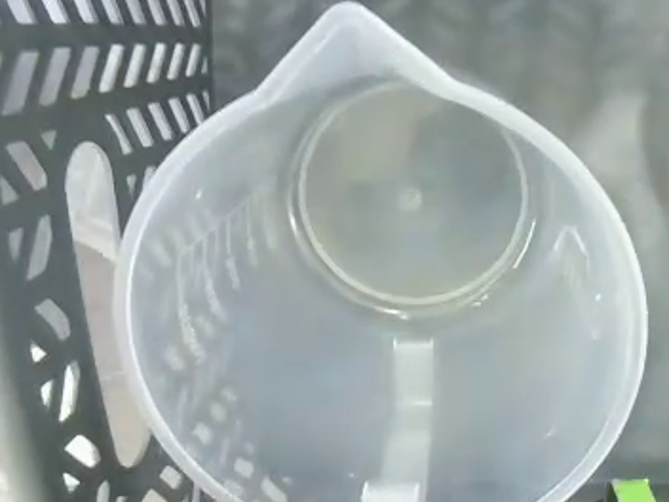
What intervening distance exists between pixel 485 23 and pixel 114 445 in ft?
0.531

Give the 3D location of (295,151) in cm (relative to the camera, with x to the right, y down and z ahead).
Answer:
(-1.2, -3.1, 21.0)

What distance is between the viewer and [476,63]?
207mm

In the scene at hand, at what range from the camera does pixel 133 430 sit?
0.572 feet

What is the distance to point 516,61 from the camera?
8.04 inches

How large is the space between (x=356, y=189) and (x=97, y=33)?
0.317 feet

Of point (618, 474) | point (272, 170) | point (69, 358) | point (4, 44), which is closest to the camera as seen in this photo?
point (4, 44)

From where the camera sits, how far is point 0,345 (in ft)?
0.415

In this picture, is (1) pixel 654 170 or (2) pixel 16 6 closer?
(2) pixel 16 6

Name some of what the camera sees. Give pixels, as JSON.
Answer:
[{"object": "measuring beaker", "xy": [384, 267]}]

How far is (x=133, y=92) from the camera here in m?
0.172

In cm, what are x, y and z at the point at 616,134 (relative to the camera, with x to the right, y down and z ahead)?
(8.9, -3.9, 20.5)

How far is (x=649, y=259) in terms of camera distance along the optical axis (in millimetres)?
215

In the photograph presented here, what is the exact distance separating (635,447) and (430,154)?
0.134 metres

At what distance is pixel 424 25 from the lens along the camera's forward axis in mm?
206

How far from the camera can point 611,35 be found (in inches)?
7.71

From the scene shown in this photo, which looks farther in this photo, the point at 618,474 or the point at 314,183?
the point at 618,474

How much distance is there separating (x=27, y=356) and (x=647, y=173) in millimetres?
186
